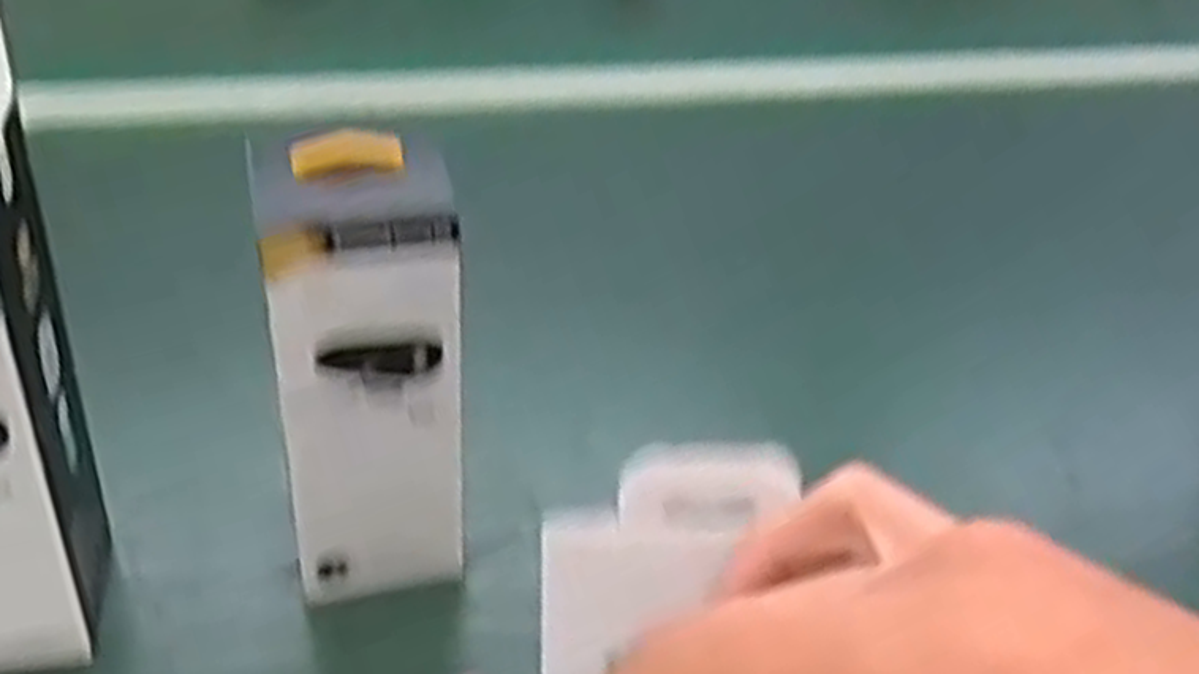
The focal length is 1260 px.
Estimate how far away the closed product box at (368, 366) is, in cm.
53.5
